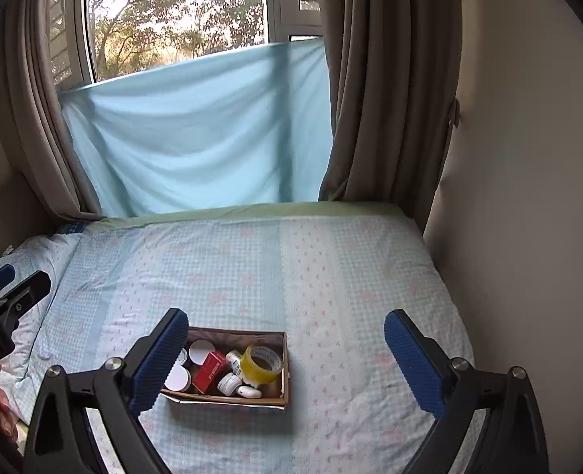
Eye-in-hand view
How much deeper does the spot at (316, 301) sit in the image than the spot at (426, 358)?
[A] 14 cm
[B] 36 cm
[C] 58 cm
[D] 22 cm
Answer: C
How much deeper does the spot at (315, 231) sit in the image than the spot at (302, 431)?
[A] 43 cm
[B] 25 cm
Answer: A
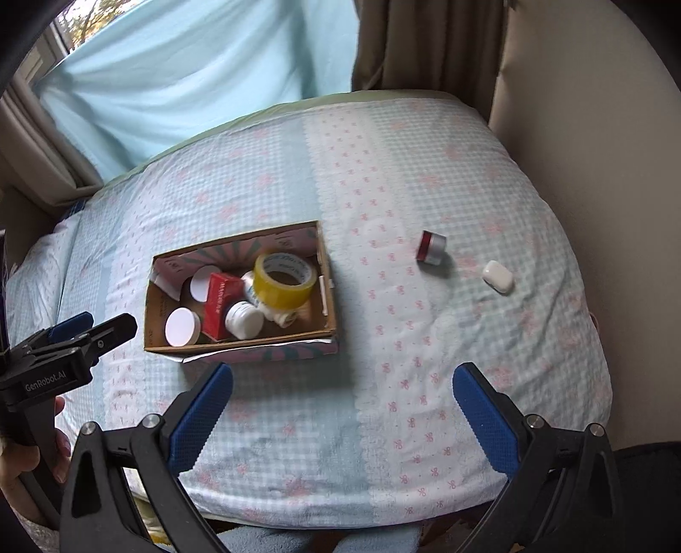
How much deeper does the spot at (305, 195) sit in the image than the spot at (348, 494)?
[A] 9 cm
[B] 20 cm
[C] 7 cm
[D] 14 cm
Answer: B
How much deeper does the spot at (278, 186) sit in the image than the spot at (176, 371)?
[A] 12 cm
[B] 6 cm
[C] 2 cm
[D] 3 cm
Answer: A
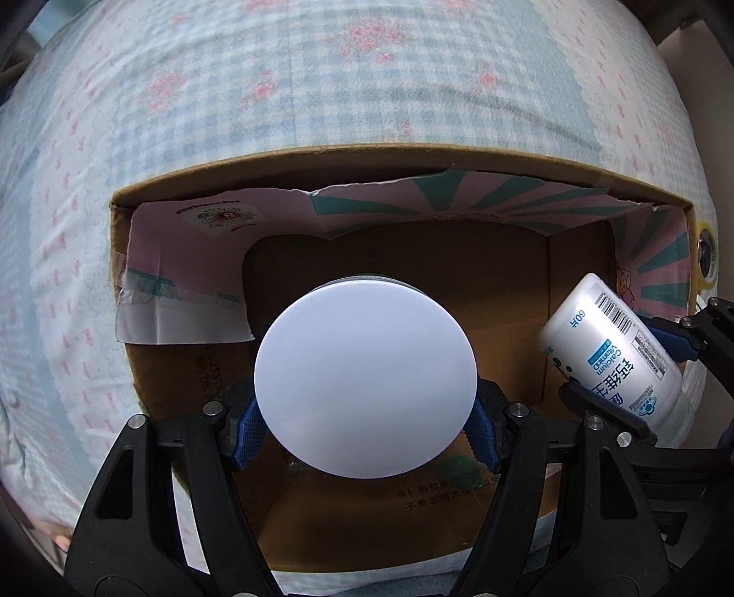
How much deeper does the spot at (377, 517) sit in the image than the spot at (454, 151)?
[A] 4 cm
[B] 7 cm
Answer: A
